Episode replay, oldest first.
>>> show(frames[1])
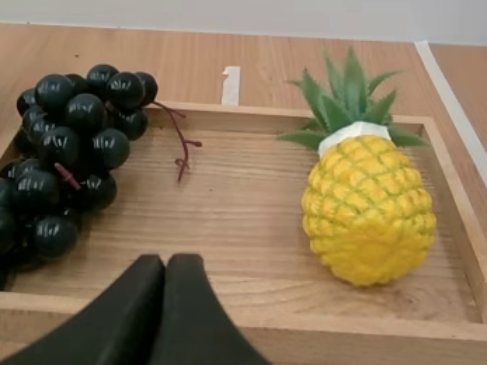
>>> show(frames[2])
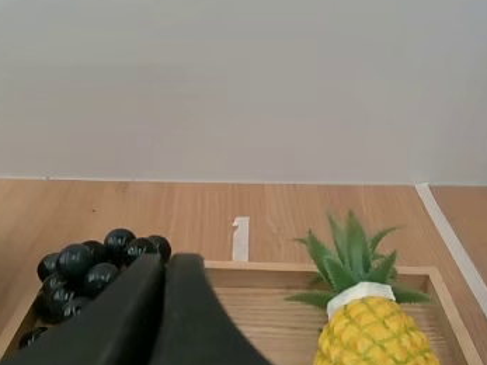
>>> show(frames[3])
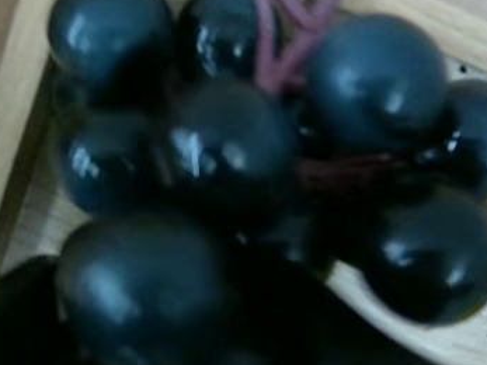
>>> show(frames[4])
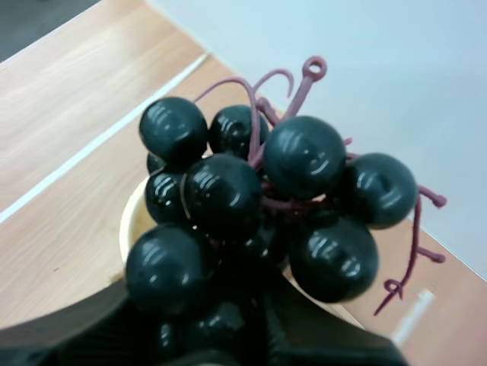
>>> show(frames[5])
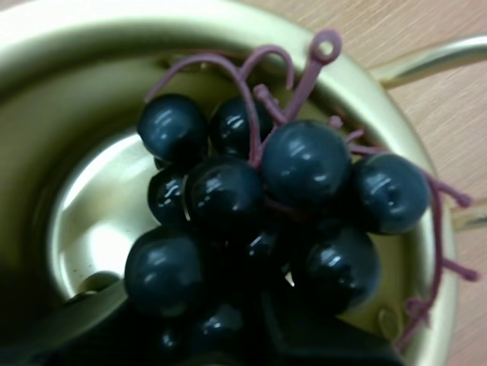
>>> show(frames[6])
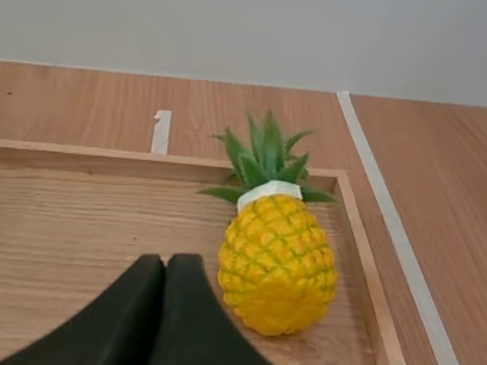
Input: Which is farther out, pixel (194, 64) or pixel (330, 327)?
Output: Pixel (194, 64) is further.
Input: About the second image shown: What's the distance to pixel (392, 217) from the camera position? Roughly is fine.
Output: Pixel (392, 217) sits about 0.46 m away.
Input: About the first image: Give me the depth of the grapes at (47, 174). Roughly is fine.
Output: Roughly 0.25 m from the viewpoint.
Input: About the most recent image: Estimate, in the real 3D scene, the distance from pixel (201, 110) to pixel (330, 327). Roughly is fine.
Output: Estimated: 0.23 m.
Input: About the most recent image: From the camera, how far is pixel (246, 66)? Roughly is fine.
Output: Roughly 0.49 m from the viewpoint.
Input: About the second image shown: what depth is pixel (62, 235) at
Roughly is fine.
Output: Close to 0.44 m.
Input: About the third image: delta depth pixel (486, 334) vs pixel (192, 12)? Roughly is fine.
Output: My estimate is 0.05 m.
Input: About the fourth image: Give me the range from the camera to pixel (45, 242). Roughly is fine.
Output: 0.36 m from the camera.
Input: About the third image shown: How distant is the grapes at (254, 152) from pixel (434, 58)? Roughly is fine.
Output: My estimate is 0.03 m.
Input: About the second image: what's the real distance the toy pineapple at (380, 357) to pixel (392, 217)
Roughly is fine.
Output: It's about 0.23 m.
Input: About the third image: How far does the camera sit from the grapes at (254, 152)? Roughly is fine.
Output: That's 0.08 m.
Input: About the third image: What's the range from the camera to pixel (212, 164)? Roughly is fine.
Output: 0.08 m.
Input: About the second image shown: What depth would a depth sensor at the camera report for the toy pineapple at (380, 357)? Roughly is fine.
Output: Around 0.24 m.
